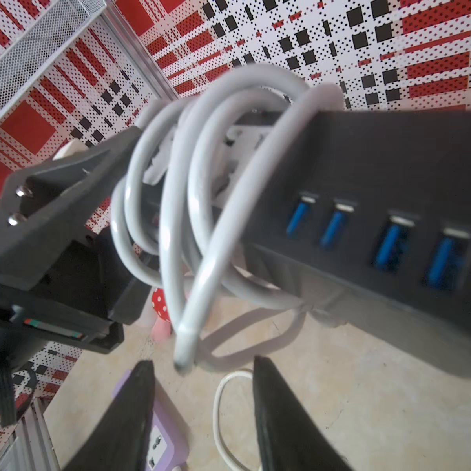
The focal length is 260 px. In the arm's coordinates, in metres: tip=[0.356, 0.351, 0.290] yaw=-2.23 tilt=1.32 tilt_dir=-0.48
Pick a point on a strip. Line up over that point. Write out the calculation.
Strip: pixel (412, 163)
Going straight down, the gripper lands at: (202, 382)
Gap right in the picture: about 0.079 m
Gap up in the picture: about 0.020 m
Picture right, in the arm's axes = (cos(yaw), sin(yaw)) = (cos(-2.23), sin(-2.23)) = (-0.612, -0.790)
Picture up, in the arm's axes = (-sin(yaw), cos(yaw)) = (0.790, -0.612)
Move = gap right * picture right + gap up * picture up = 0.079 * (-0.612, -0.790) + 0.020 * (0.790, -0.612) = (-0.033, -0.075) m
Goal = tip + move = (0.356, 0.351) + (-0.033, -0.075) = (0.323, 0.276) m
Distance to move = sqrt((-0.033)^2 + (-0.075)^2) = 0.082 m
Lined up already (within 0.02 m)? 0.082 >= 0.02, so no
